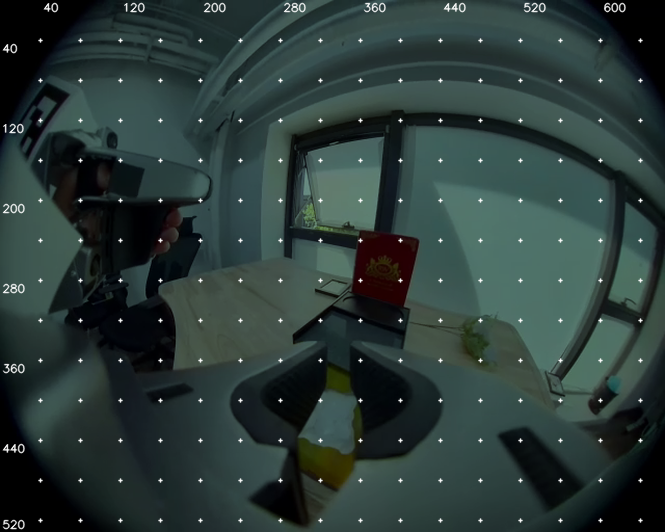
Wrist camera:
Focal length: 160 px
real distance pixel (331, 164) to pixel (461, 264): 129.6 centimetres.
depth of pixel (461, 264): 82.5 centimetres.
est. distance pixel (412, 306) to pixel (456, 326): 18.0 centimetres.
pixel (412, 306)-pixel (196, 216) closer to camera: Pixel (412, 306).
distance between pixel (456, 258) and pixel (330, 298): 82.4 centimetres.
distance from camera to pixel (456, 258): 83.8 centimetres.
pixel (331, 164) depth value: 127.0 centimetres.
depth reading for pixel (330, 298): 59.8 centimetres.
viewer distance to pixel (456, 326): 44.2 centimetres.
